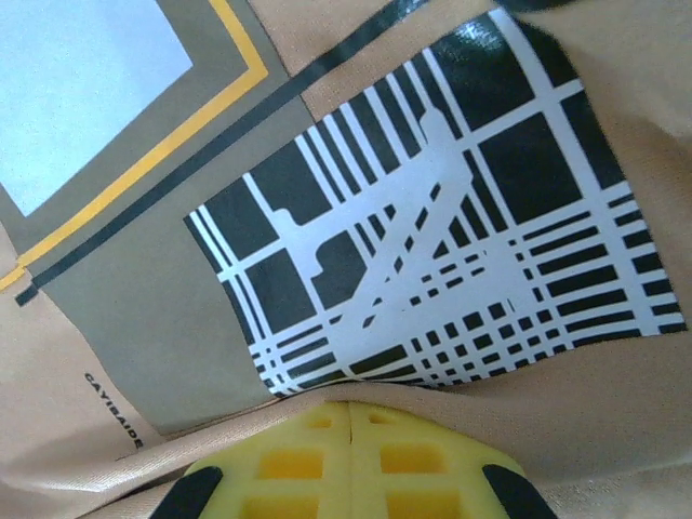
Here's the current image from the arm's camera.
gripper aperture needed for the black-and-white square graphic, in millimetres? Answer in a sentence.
The width across the black-and-white square graphic works out to 77 mm.
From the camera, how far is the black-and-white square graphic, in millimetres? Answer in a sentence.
The distance from the camera to the black-and-white square graphic is 76 mm.
